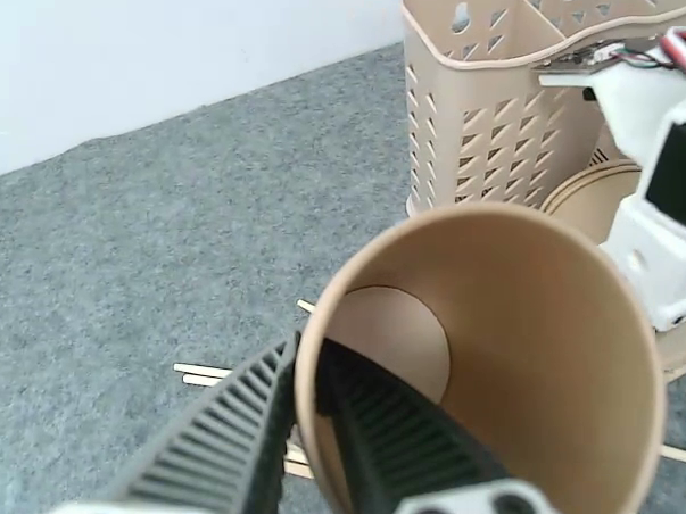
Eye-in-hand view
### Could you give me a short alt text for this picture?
Gripper holding a tan cup near a beige basket

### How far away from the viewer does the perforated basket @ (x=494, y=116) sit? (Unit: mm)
254 mm

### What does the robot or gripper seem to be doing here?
Holding a tan cup over some thin sticks

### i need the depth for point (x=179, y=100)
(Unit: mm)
479 mm

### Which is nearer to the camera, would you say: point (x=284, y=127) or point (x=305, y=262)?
point (x=305, y=262)

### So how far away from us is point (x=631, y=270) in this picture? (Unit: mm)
191 mm

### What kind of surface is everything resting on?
Everything is on a grey, speckled surface that looks like felt or carpet.

